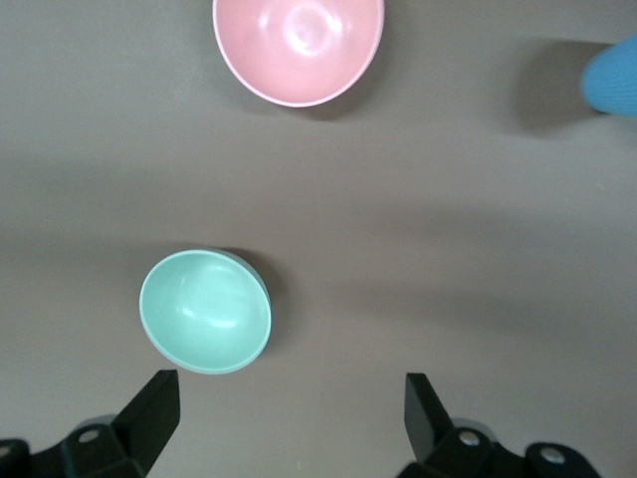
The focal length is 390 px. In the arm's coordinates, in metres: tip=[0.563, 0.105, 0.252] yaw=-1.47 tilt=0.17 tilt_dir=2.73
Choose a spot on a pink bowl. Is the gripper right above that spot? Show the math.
Pink bowl: pixel (297, 52)
Spot straight below the gripper: (328, 235)
Error right in the image ≈ -0.026 m
Error up in the image ≈ 0.176 m
Image right, in the arm's axes = (cos(yaw), sin(yaw)) = (cos(-1.47), sin(-1.47)) = (0.101, -0.995)
Image up, in the arm's axes = (-sin(yaw), cos(yaw)) = (0.995, 0.101)
Move = error right × image right + error up × image up = -0.026 × (0.101, -0.995) + 0.176 × (0.995, 0.101) = (0.172, 0.044) m
Target = tip + move = (0.563, 0.105) + (0.172, 0.044) = (0.735, 0.149) m
Distance to move = √(0.172² + 0.044²) = 0.178 m
Lined up (within 0.02 m)? 0.178 ≥ 0.02, so no
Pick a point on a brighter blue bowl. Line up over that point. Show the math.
Brighter blue bowl: pixel (204, 301)
Spot straight below the gripper: (328, 235)
Error right in the image ≈ -0.138 m
Error up in the image ≈ -0.077 m
Image right, in the arm's axes = (cos(yaw), sin(yaw)) = (cos(-1.47), sin(-1.47)) = (0.101, -0.995)
Image up, in the arm's axes = (-sin(yaw), cos(yaw)) = (0.995, 0.101)
Move = error right × image right + error up × image up = -0.138 × (0.101, -0.995) + (-0.077) × (0.995, 0.101) = (-0.091, 0.130) m
Target = tip + move = (0.563, 0.105) + (-0.091, 0.130) = (0.472, 0.235) m
Distance to move = √((-0.091)² + 0.130²) = 0.159 m
Lined up before moving (within 0.02 m)? 0.159 ≥ 0.02, so no
